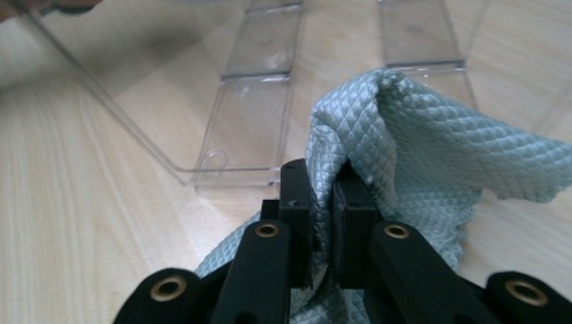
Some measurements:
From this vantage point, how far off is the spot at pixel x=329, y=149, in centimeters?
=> 8.6 centimeters
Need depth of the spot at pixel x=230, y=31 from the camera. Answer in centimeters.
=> 23.7 centimeters
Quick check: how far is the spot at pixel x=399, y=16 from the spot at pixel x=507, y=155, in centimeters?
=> 16.4 centimeters
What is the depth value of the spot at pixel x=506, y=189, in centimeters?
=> 8.3 centimeters
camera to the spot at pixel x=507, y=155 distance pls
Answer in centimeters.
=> 7.6 centimeters
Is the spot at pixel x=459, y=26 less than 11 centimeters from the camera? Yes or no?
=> No
